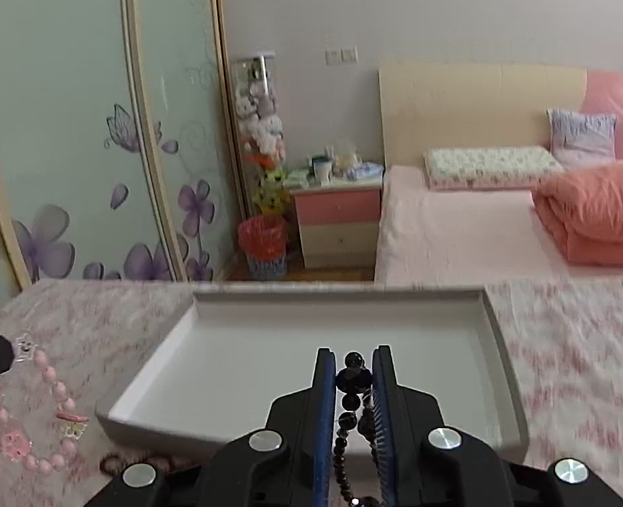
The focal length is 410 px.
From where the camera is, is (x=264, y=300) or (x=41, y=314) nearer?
(x=264, y=300)

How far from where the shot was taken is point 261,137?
2164 millimetres

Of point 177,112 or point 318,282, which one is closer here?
point 177,112

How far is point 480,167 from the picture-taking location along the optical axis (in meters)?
1.745

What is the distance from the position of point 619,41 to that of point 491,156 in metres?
1.198

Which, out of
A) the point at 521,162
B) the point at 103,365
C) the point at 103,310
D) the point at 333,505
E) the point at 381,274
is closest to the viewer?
the point at 333,505

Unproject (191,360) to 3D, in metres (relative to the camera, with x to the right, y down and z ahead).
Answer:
(-0.123, 0.107, 0.398)

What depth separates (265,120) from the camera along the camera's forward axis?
213.5cm

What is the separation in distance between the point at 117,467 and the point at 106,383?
0.126m

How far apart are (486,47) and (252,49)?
52.12 inches

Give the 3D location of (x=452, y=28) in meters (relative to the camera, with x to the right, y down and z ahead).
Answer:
(0.737, -1.231, 1.905)

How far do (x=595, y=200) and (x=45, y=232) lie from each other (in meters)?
1.643

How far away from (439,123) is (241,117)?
1071mm

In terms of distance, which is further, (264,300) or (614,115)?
(614,115)

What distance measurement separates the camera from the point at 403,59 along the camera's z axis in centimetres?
203.5

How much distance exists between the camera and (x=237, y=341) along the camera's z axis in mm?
421

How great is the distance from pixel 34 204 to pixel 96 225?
29.9cm

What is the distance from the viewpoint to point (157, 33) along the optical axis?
1.567m

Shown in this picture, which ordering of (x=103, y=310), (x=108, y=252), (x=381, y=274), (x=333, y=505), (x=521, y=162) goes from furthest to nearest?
(x=521, y=162) → (x=108, y=252) → (x=381, y=274) → (x=103, y=310) → (x=333, y=505)

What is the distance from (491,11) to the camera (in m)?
1.812

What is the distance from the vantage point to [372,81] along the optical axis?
2.122m

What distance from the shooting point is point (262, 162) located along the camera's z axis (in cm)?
223.1

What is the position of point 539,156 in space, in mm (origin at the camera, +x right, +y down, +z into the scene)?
(1115, -485, 1767)
